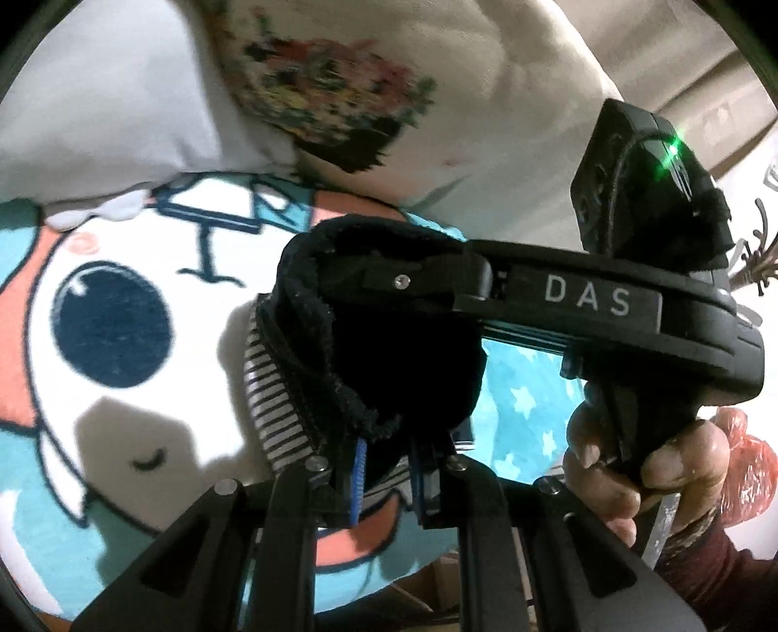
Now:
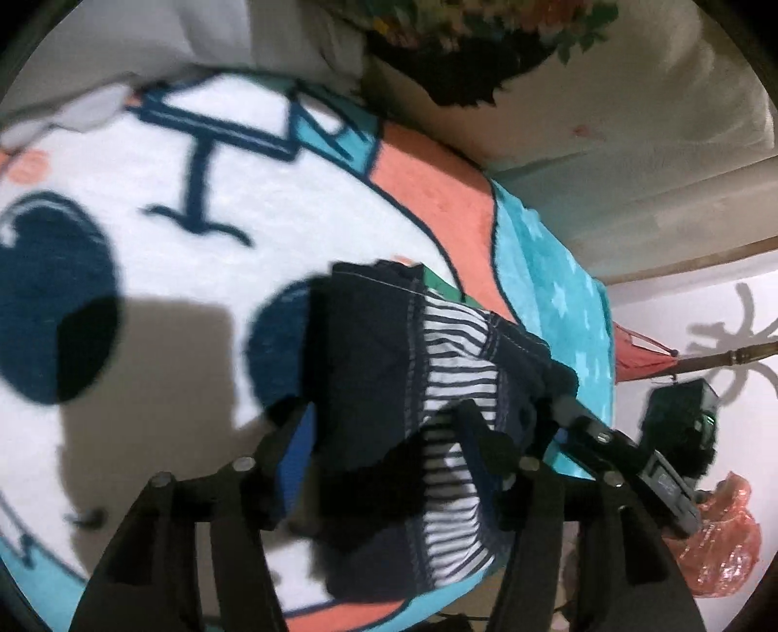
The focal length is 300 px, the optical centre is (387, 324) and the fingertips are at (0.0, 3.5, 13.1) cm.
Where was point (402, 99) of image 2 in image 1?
[324, 173]
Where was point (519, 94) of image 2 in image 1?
[395, 153]
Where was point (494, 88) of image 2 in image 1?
[376, 155]
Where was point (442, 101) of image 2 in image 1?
[349, 170]
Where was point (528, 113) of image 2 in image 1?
[407, 164]
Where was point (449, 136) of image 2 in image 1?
[363, 191]
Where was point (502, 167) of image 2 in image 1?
[411, 203]
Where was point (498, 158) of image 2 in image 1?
[405, 197]
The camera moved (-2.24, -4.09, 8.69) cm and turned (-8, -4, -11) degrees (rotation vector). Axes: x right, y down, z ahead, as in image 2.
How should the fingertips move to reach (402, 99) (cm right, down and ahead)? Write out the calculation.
Same point in image 1: (324, 173)
Lens distortion: too large to triangulate
Estimated depth ≈ 17.2 cm
Right of the camera ≈ 1.1 cm
Down from the camera ≈ -16.4 cm
Offset = (right, down, depth) − fingertips = (1.1, -16.4, 17.2) − (0.0, 3.5, 13.1) = (1.1, -19.9, 4.1) cm
Would the fingertips close on that exact spot? no
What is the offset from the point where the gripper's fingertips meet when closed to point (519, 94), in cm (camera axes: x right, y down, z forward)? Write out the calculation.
Same point in image 1: (395, 153)
Lens distortion: too large to triangulate
Estimated depth ≈ 12.6 cm
Right of the camera ≈ 7.9 cm
Down from the camera ≈ -13.8 cm
Offset = (right, down, depth) − fingertips = (7.9, -13.8, 12.6) − (0.0, 3.5, 13.1) = (7.9, -17.3, -0.5) cm
Would the fingertips close on that exact spot? no
